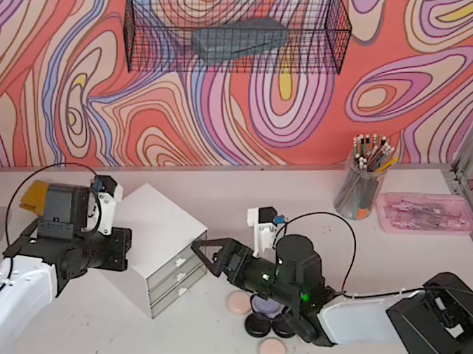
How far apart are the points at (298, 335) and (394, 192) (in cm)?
53.6
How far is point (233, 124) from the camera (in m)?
1.18
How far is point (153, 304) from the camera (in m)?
0.94
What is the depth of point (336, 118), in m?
1.17
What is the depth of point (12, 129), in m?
1.17
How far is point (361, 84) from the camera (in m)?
1.10
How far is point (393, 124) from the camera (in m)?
1.18
